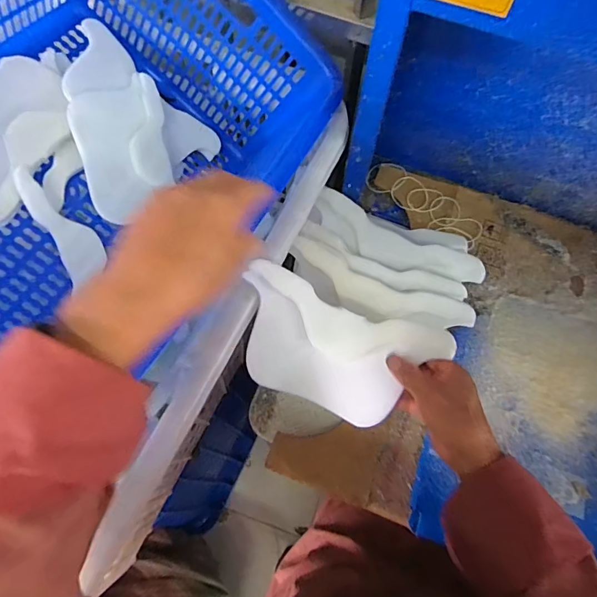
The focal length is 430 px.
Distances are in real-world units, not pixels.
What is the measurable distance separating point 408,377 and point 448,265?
0.189 metres

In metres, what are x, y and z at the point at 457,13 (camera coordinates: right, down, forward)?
(0.138, -0.246, 0.375)

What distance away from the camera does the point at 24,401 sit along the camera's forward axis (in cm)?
21.5

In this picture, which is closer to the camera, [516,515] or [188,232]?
[188,232]

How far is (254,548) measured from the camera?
1.038 m

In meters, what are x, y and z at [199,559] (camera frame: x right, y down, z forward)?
(-0.204, 0.537, 0.893)

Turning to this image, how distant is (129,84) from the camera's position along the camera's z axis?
62.1 cm

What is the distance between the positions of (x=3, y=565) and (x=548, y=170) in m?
0.699

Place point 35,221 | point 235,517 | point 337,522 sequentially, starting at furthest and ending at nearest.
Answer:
1. point 235,517
2. point 337,522
3. point 35,221

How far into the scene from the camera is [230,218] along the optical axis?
29.0 cm

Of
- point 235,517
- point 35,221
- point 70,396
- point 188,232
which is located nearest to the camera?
point 70,396

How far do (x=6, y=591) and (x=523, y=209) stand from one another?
71.3cm

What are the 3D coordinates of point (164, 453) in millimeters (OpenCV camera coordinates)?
(-133, 154, 431)

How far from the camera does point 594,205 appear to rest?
61.6 cm

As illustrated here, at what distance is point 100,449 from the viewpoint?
9.74 inches

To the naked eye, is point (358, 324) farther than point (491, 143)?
No

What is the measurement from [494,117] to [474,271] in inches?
8.05

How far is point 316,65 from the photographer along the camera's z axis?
0.550 m

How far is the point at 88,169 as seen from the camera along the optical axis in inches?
22.68

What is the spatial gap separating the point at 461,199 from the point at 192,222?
512 mm

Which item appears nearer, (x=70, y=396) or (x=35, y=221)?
(x=70, y=396)

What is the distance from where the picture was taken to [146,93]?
0.627m

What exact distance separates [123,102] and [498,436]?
0.671 m
